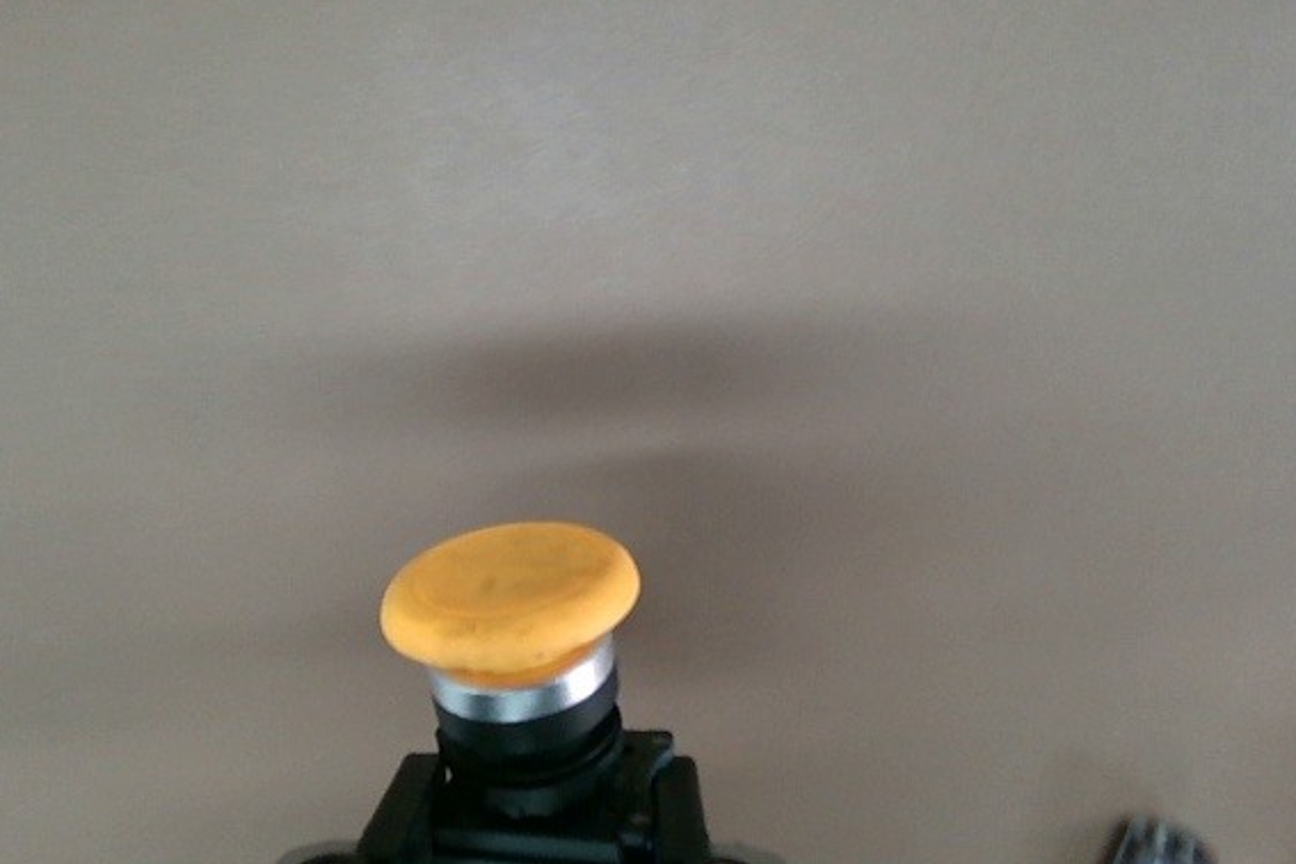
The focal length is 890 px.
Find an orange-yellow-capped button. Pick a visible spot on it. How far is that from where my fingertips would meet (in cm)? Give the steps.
Where the fingertips would meet: at (553, 810), depth ≈ 16.4 cm
Orange-yellow-capped button: at (506, 604), depth ≈ 13.5 cm
Ahead = object depth - fingertip depth = 13.5 - 16.4 = -2.9 cm
Right of the fingertips ≈ -0.5 cm
Down from the fingertips ≈ -4.2 cm
Distance = sqrt(ahead^2 + right^2 + down^2) = sqrt((-2.9)^2 + (-0.5)^2 + (-4.2)^2) = 5.1 cm
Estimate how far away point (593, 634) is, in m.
0.14
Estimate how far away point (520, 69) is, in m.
0.27
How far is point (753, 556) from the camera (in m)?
0.32
